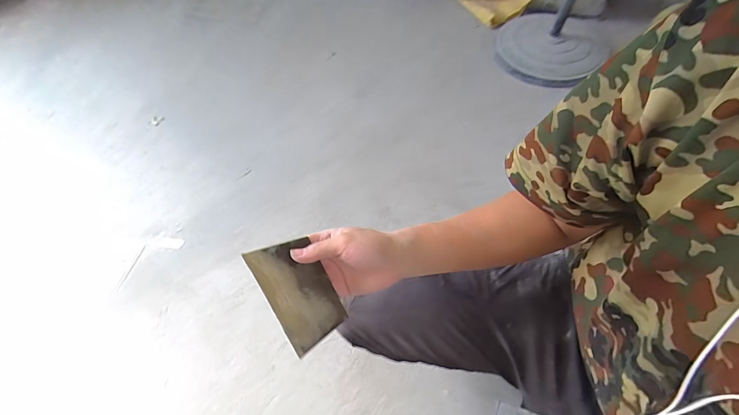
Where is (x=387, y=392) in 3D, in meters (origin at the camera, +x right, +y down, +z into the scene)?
(0.041, 0.421, 0.734)

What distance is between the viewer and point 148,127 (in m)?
1.243

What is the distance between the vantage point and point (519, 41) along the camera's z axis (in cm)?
123.7

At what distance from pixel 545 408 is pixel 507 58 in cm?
114.4

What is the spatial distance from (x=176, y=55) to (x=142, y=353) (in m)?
1.353

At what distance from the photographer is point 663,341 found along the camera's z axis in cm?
26.4

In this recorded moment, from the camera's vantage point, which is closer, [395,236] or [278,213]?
[395,236]

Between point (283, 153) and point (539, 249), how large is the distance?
867mm

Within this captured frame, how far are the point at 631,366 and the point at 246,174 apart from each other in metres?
1.024

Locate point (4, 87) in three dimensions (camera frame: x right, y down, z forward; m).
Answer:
(-1.427, -0.468, 1.265)

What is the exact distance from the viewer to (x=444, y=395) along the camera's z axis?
2.352 feet

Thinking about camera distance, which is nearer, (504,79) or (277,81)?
(504,79)

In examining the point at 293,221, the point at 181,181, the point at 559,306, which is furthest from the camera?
the point at 181,181

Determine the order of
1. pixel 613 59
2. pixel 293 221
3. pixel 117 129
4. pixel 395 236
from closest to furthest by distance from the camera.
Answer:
pixel 613 59 → pixel 395 236 → pixel 293 221 → pixel 117 129

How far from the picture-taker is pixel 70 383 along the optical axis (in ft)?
2.452

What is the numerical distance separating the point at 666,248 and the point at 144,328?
1.039 metres

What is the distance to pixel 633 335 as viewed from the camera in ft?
1.029

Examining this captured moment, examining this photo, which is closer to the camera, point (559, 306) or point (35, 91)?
point (559, 306)

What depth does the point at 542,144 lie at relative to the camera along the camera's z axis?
347 mm

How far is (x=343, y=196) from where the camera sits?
1022mm

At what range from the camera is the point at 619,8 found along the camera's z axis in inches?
47.43

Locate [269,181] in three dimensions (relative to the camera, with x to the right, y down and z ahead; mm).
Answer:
(-321, -84, 1036)

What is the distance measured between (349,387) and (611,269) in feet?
1.946
